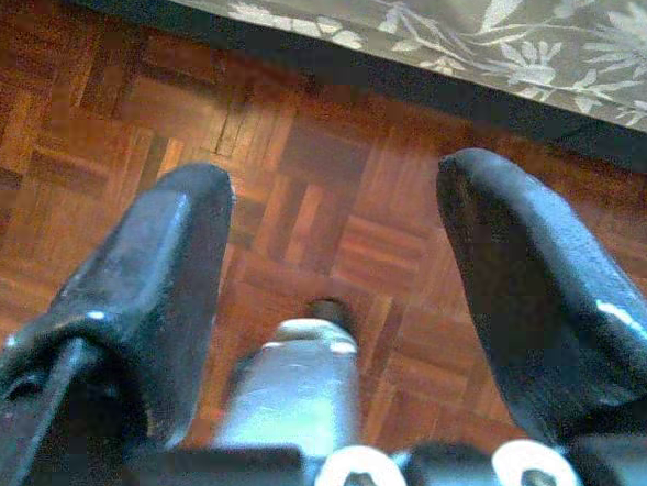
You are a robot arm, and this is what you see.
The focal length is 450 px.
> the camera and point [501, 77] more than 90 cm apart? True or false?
false
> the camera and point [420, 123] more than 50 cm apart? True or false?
true
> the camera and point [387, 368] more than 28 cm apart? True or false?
true
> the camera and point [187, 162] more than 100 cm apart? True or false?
false
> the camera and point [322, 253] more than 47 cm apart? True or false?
true
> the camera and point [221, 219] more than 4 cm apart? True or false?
true
